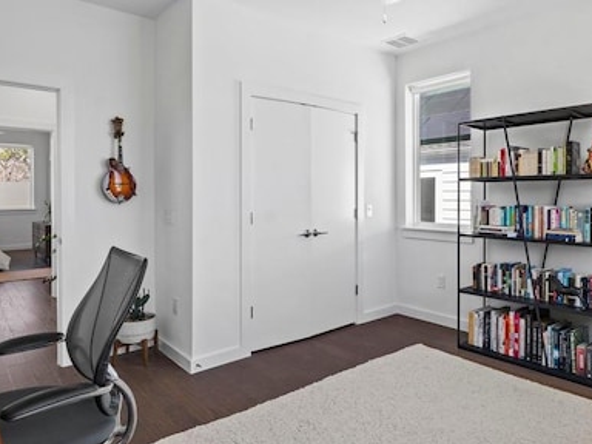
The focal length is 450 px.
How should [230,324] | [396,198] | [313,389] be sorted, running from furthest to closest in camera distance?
1. [396,198]
2. [230,324]
3. [313,389]

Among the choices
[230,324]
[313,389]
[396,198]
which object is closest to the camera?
[313,389]

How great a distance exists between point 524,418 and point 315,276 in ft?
6.32

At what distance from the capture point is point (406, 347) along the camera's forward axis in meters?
3.64

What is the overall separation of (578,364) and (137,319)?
3.08 metres

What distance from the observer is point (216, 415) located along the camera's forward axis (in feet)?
8.50

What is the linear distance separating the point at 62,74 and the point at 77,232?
1.14m

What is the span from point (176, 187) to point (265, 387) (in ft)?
5.11

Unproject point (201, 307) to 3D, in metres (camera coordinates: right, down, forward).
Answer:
(-0.67, 0.61, 3.24)

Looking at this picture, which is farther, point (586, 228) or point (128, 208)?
point (128, 208)

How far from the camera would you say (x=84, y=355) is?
1.69 m

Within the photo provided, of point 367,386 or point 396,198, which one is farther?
point 396,198

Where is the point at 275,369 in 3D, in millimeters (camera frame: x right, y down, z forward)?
(-147, 1050, 3257)

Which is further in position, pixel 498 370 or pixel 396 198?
pixel 396 198

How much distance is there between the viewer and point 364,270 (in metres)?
4.32

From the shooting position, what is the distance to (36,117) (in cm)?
540

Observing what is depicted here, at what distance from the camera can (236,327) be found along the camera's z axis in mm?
3448

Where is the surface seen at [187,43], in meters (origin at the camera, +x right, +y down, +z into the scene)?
(-0.77, -1.27, 3.17)

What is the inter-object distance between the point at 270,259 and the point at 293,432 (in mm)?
1510

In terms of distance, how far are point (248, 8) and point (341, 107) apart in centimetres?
117

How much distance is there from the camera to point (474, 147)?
391 centimetres

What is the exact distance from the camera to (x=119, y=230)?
3.57m

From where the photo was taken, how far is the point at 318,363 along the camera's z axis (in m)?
3.37
